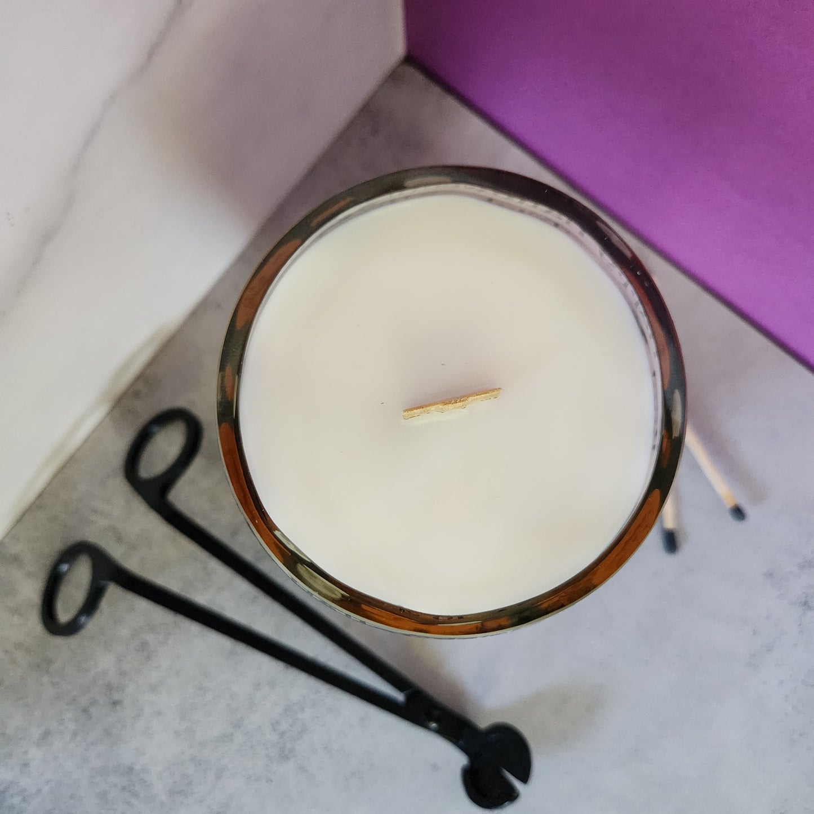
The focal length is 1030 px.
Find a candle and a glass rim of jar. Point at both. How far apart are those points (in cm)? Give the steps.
Candle: pixel (435, 350), depth ≈ 17.9 cm
Glass rim of jar: pixel (656, 351), depth ≈ 17.7 cm
Difference across the image ≈ 3.8 cm
Depth difference = 17.9 - 17.7 = 0.2 cm
Distance = √(difference across the image² + depth difference²) = √(3.8² + 0.2²) = 3.8 cm
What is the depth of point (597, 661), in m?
0.25
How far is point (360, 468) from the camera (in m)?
0.18
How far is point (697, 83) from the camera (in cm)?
19.5
